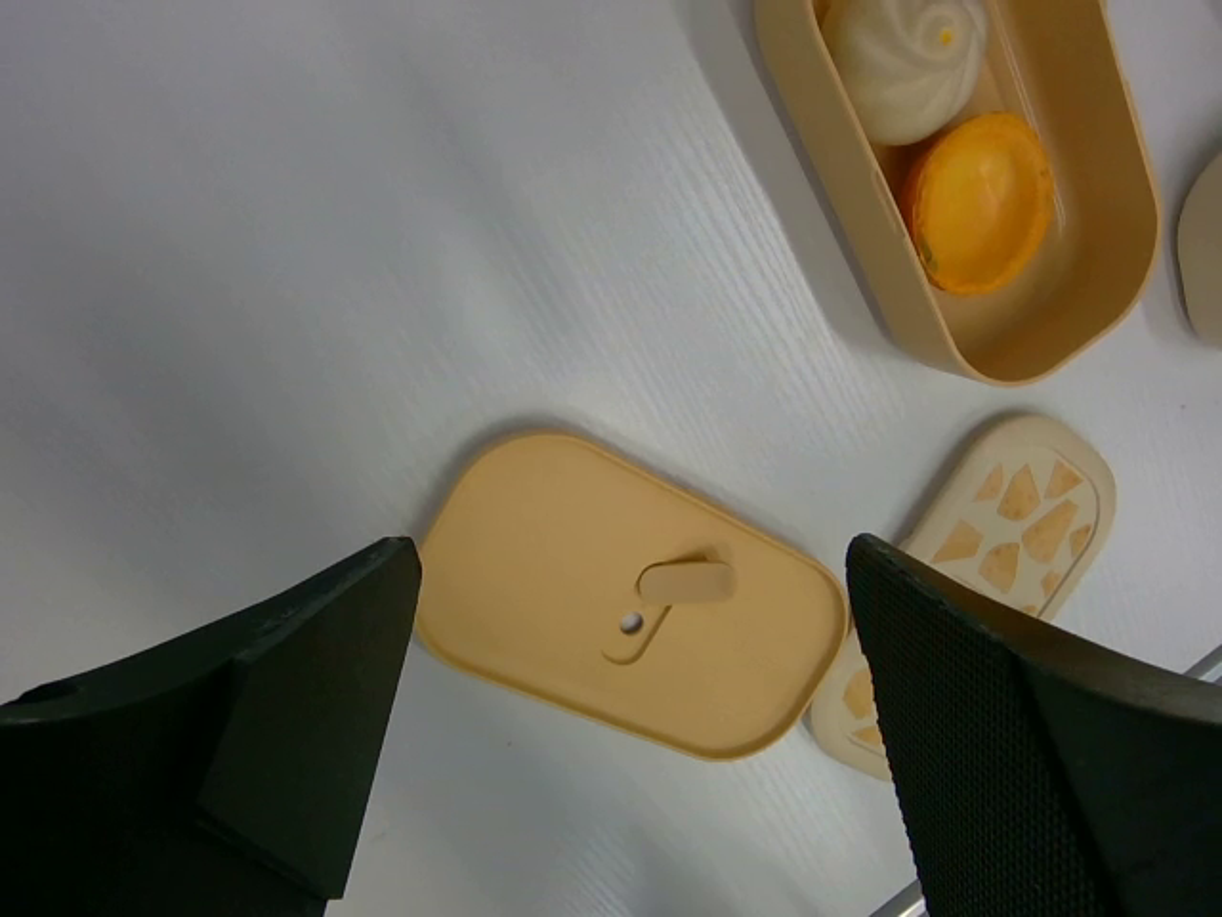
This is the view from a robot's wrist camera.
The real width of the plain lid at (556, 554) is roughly 10.3 cm.
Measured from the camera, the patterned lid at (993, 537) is 34.4 cm away.
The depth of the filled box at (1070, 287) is 30.9 cm.
